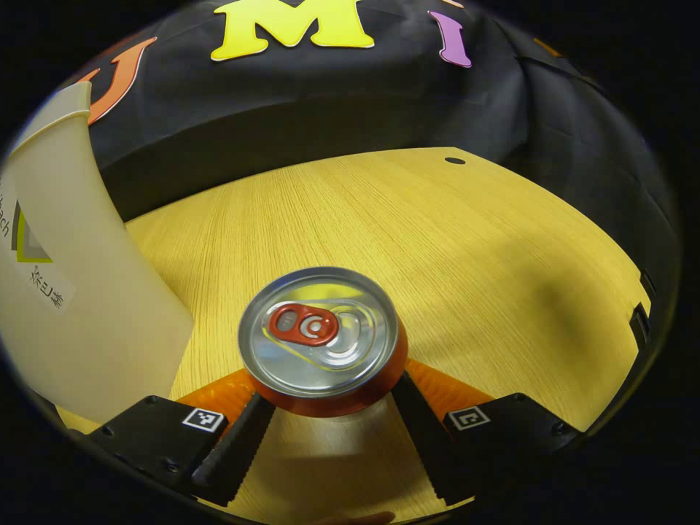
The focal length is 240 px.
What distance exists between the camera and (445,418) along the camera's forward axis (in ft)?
0.22

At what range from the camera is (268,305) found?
78mm

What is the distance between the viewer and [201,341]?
169mm

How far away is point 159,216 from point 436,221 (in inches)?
21.53

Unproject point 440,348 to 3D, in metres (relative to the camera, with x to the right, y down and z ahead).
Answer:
(0.069, 0.073, 0.156)

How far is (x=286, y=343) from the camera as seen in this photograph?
72 millimetres

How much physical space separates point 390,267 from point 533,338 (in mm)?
160

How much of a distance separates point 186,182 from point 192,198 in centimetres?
4.7

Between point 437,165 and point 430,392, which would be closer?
point 430,392

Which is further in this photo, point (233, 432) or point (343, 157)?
point (343, 157)

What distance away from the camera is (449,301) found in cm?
18.7

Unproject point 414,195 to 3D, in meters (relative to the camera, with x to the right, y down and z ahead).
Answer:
(0.098, -0.114, 0.330)

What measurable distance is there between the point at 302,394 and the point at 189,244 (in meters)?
0.33

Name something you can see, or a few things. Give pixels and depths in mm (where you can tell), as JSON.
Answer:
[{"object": "white garbage bin", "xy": [72, 313]}, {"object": "wooden desktop", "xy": [459, 240], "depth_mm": 246}, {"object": "orange pop can", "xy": [320, 339], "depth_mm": 71}]

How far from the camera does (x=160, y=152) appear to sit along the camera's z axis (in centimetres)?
30.6

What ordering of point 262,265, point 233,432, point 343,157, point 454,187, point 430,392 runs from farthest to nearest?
point 343,157
point 454,187
point 262,265
point 430,392
point 233,432

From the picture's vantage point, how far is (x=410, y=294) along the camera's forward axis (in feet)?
0.65

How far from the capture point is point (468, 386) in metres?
0.09
